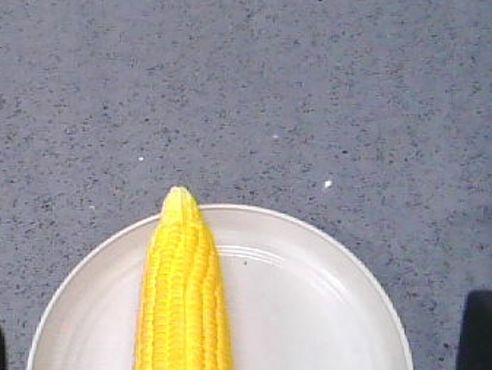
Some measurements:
What's the remaining forward stroke to the white plate at (323, 360)? Round it. 22 cm.
what in-plane offset gets the end effector aligned with the white plate at (323, 360) in the wrist cam view
Round it. Right 5 cm, down 17 cm.
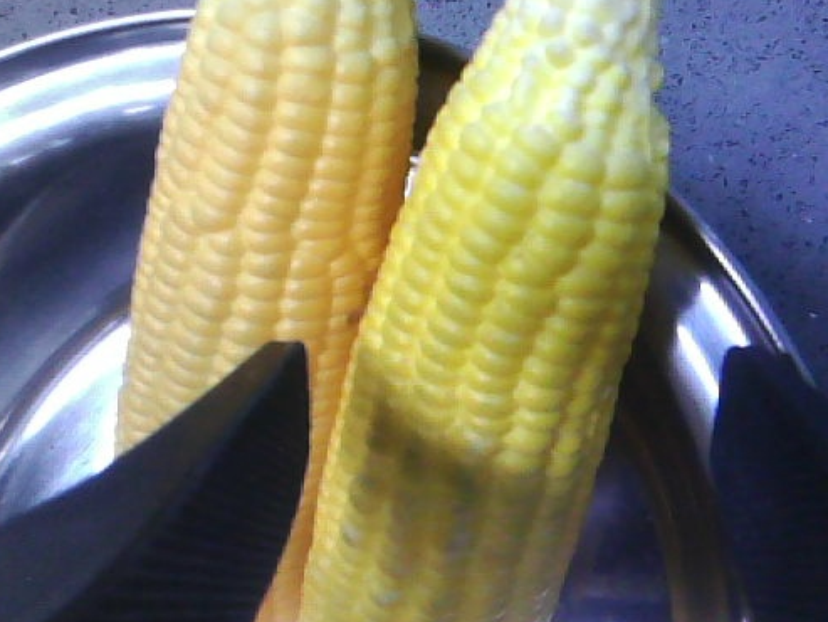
What's the remaining forward stroke to the shorter cob at (503, 320)? Round it. 1 cm.
what in-plane offset gets the end effector aligned with the taller cob at (286, 138) in the wrist cam view
Round it. Left 4 cm, up 3 cm.
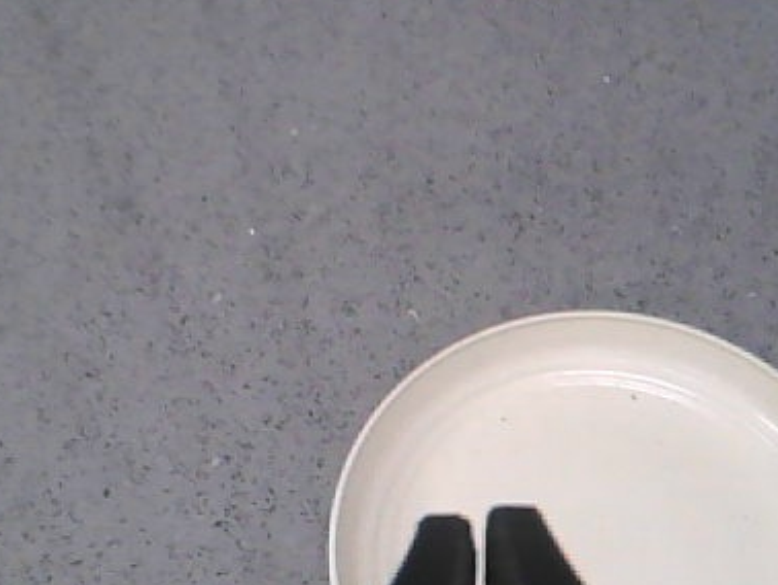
What's the remaining forward stroke to the white plate at (711, 505)? Round it. 23 cm.
